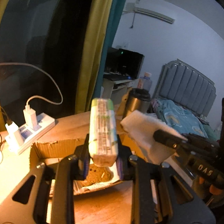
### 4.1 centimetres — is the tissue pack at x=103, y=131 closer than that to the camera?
No

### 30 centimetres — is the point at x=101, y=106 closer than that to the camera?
Yes

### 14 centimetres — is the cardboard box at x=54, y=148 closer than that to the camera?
No

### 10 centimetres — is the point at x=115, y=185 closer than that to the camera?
No

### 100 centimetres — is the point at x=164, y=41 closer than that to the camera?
No

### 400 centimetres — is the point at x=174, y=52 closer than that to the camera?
Yes

